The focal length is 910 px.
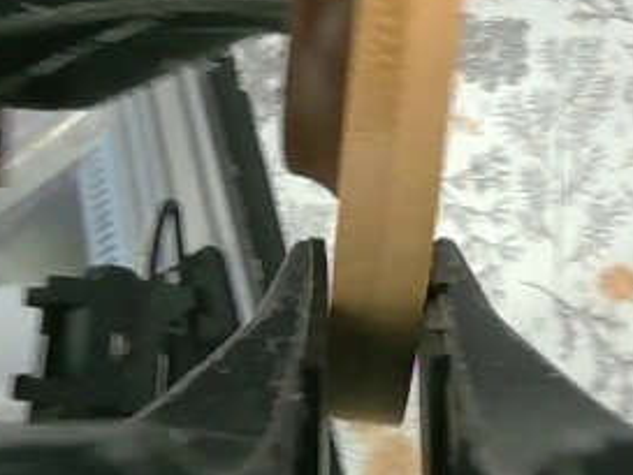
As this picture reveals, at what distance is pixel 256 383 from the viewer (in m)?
0.09

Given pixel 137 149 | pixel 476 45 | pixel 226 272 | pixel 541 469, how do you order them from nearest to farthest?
pixel 541 469 → pixel 476 45 → pixel 226 272 → pixel 137 149

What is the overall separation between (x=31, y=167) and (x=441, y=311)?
737 mm

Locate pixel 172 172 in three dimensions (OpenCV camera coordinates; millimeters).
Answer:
(-107, -50, 696)

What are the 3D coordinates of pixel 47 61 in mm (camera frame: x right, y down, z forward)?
(-51, -34, 175)

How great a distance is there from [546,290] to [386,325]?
0.40 m

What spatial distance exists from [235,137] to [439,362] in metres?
0.59

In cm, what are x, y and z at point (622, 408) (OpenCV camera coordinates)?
(15.4, 8.6, 45.3)

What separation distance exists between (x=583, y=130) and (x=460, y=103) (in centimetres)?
8.7

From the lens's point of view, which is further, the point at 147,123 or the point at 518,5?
the point at 147,123

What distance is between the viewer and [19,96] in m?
0.18

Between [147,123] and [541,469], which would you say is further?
[147,123]

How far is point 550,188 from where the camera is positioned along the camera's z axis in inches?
20.19

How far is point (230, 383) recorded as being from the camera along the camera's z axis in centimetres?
9.1

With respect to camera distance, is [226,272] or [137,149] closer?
[226,272]

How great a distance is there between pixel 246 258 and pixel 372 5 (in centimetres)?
52.7

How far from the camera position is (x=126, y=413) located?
0.48 m

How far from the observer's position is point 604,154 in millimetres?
500

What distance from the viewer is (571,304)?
48.5cm

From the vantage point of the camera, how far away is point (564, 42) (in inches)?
21.13

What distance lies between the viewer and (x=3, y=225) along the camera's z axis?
79.5 cm

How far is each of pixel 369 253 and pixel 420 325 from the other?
1.1 centimetres

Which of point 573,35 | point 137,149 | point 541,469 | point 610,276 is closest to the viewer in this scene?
point 541,469
